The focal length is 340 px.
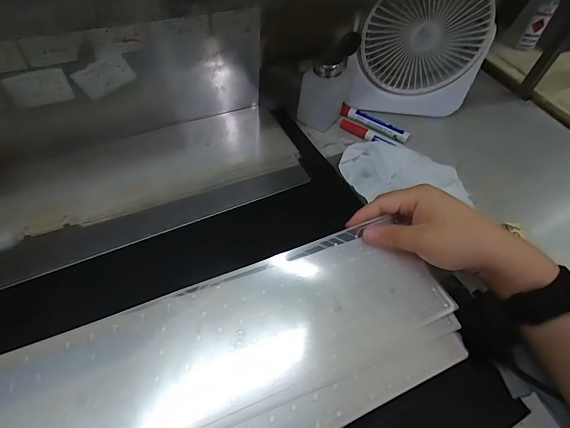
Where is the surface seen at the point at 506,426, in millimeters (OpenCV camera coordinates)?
(196, 187, 300)

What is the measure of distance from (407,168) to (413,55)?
16.3cm

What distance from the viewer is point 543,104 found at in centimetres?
61.3

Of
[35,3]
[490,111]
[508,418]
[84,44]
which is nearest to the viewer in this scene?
[35,3]

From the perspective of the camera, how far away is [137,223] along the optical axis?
1.268 feet

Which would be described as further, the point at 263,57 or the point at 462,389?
the point at 263,57

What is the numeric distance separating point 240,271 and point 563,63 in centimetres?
78.6

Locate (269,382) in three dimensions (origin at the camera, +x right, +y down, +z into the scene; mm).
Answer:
(-12, 134, 270)

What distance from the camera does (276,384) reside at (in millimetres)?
270

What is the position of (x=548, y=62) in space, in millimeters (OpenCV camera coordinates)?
(416, -238, 536)

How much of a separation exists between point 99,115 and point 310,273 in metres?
0.357

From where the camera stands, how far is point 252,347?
284mm

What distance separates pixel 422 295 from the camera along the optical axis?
0.326 m

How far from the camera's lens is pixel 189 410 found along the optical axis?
0.256m

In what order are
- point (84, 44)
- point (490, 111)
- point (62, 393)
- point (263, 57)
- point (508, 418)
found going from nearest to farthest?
point (62, 393) → point (508, 418) → point (84, 44) → point (490, 111) → point (263, 57)

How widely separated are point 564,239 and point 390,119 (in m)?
0.293

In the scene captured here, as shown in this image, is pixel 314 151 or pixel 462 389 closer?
pixel 462 389

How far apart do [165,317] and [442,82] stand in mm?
496

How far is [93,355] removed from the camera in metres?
0.278

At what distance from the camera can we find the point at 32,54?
34.7 centimetres

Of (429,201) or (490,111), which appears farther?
(490,111)

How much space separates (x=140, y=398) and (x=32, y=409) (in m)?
0.078

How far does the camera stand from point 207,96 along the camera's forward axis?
488mm
